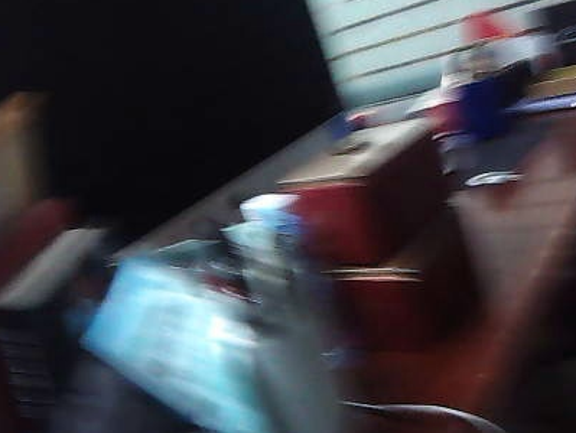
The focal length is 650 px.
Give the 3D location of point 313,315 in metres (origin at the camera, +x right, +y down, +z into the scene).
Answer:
(0.015, 0.057, 0.375)

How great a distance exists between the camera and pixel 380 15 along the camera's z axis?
1504 millimetres

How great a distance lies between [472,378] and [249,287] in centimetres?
29.8

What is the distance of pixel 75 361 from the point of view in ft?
1.358

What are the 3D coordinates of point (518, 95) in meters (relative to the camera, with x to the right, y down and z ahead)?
(0.425, -0.221, 1.256)

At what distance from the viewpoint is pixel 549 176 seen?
0.939 m

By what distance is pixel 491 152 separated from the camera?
1.124 meters

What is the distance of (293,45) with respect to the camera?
104.8 centimetres

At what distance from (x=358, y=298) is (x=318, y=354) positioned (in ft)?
0.864

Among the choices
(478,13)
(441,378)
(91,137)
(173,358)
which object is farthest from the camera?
(478,13)

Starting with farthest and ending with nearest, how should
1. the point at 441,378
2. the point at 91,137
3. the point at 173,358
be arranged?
1. the point at 91,137
2. the point at 441,378
3. the point at 173,358

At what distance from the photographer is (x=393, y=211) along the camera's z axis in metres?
0.616

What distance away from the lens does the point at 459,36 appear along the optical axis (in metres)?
1.439

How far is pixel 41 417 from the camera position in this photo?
39.0cm

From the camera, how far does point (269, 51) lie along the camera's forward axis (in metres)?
1.006

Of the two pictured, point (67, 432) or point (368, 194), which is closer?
point (67, 432)

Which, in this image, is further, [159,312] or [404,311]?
[404,311]

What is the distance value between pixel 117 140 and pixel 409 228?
383mm

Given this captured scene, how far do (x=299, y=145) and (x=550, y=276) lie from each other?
0.466m

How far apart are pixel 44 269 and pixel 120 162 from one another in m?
0.401

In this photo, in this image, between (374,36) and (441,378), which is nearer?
(441,378)

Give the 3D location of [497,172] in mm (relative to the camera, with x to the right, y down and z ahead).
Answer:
(317, -66, 1026)

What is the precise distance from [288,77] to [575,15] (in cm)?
59.6
